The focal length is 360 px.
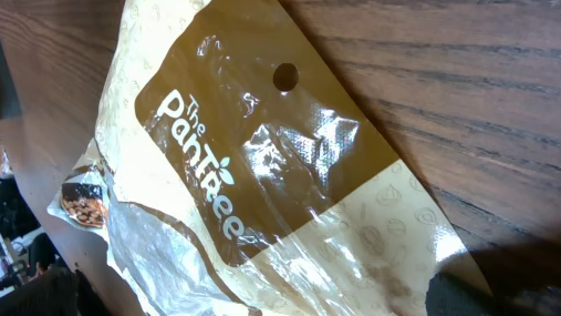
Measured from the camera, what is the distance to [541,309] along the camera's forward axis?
0.271 feet

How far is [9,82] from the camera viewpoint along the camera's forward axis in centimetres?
42.3

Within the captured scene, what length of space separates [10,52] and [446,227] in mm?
470

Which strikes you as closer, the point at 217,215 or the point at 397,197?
the point at 397,197

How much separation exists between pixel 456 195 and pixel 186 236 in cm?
9.1

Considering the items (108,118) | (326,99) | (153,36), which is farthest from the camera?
(108,118)

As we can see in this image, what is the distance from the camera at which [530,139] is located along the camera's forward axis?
7.4 cm

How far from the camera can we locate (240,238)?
0.12 meters

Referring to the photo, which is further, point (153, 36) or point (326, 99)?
point (153, 36)

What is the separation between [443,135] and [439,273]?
0.119 feet

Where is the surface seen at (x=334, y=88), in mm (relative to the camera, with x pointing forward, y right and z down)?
(95, 14, -18)

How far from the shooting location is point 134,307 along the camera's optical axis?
1.119 ft

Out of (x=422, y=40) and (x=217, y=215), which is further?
(x=217, y=215)

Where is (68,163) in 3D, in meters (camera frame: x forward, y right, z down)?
(0.348, -0.213, 0.006)

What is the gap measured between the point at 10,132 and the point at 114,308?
358mm

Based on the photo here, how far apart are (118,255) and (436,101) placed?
160 millimetres

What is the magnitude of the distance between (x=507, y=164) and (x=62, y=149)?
37.4cm

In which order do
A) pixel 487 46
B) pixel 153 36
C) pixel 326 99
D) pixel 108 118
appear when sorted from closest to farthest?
pixel 487 46
pixel 326 99
pixel 153 36
pixel 108 118

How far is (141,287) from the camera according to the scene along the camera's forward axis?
165mm

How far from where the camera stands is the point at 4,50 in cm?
39.8

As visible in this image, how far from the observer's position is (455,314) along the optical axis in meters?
0.09

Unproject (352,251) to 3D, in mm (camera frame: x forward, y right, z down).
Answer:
(103, 20, 26)

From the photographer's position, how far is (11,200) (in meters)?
3.42
